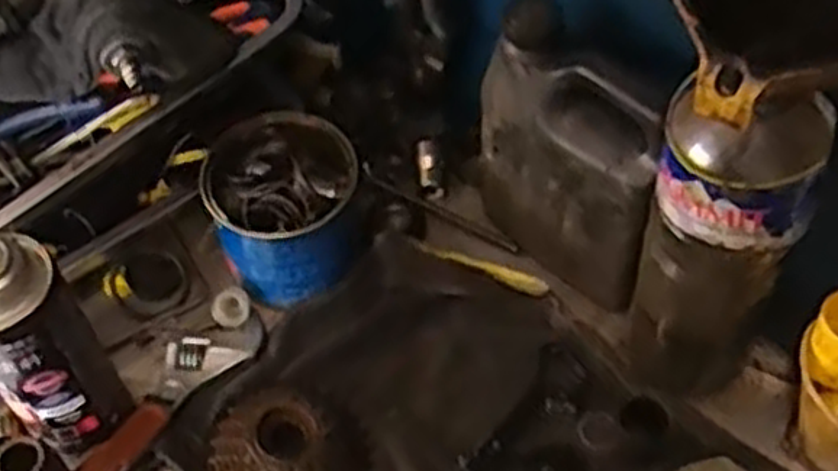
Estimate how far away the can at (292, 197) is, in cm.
67.9
